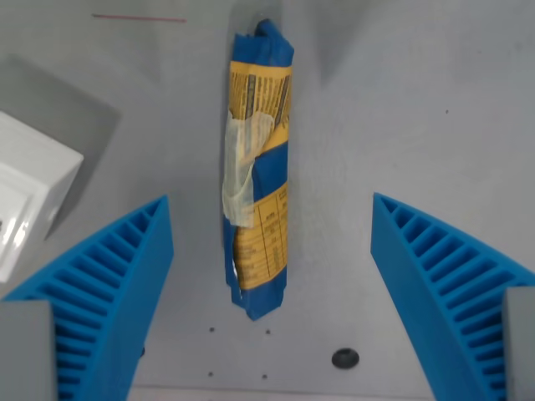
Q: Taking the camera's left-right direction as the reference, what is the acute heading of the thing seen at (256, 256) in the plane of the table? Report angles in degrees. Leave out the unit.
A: 90
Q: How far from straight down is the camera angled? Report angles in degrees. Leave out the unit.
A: 24
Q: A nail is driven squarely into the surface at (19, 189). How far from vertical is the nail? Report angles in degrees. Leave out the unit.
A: 18
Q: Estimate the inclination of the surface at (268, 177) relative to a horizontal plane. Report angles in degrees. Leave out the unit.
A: 48
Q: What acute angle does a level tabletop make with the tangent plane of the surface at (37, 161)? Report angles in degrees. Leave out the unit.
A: 89
